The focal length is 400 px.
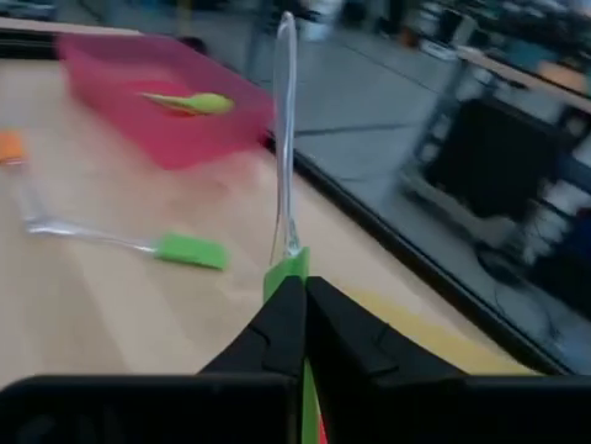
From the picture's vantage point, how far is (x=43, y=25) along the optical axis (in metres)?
0.658

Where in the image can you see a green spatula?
(286,264)

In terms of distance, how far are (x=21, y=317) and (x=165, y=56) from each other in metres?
0.512

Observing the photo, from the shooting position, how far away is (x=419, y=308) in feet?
1.339

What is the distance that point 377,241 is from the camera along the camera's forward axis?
0.477 meters

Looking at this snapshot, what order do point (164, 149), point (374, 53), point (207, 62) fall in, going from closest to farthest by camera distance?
point (164, 149) → point (207, 62) → point (374, 53)

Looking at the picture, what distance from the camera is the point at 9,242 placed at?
0.297 m

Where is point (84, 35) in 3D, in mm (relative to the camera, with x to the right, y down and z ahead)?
(-292, -258, 528)

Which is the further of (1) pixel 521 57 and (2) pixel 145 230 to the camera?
(1) pixel 521 57

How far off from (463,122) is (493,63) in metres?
0.367

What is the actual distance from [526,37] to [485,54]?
21.5cm

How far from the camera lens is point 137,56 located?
0.605m

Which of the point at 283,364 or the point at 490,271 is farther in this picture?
the point at 490,271

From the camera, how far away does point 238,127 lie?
49.5 centimetres

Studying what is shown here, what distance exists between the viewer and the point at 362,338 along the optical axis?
70 mm

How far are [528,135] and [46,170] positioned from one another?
91.31 inches

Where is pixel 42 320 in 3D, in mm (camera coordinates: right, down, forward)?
(-175, 68, 260)

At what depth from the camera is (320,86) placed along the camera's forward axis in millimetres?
3841
